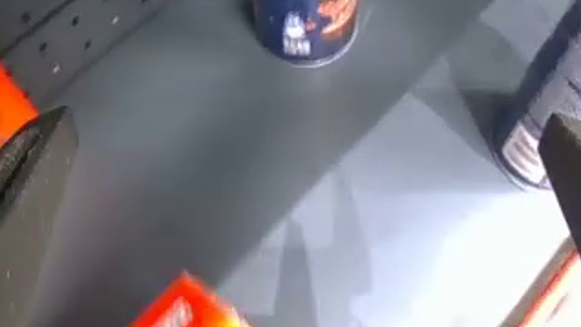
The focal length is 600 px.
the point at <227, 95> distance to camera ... 0.367 metres.
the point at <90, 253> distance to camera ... 0.322 metres.
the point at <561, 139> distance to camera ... 0.123 metres.
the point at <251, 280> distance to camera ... 0.314 metres.
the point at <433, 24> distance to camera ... 0.389 metres.
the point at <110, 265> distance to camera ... 0.319 metres.
